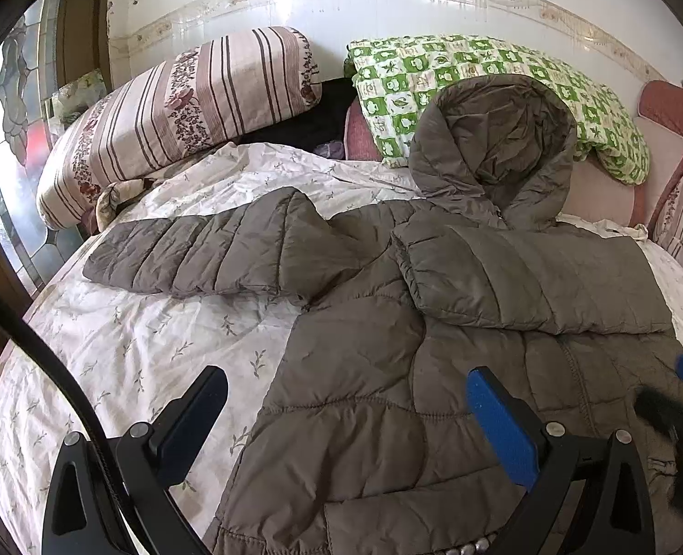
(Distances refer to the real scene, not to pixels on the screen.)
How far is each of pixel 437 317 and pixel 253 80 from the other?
19.88 inches

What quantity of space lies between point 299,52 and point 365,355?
541mm

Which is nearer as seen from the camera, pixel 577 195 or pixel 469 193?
pixel 469 193

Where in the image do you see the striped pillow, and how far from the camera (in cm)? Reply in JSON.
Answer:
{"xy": [175, 113], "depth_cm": 40.5}

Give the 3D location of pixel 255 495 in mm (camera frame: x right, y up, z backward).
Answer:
(-48, -117, -114)

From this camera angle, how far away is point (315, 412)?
0.512 feet

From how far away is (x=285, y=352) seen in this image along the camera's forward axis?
0.201 metres

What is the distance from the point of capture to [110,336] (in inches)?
8.95

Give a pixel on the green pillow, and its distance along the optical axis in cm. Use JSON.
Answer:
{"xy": [442, 76], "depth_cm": 37.3}

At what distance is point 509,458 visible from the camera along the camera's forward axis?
0.205 feet

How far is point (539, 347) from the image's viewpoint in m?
0.193

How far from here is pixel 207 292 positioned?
0.851 feet

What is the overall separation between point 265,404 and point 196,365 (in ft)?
0.289

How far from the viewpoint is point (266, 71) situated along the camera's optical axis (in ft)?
1.341

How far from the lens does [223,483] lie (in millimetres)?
139

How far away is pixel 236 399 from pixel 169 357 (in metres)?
0.080

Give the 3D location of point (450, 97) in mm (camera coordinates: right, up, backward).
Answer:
(139, 235, -294)

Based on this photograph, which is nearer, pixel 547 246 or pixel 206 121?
pixel 547 246

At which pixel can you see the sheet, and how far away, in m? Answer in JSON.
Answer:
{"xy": [143, 338], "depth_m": 0.230}
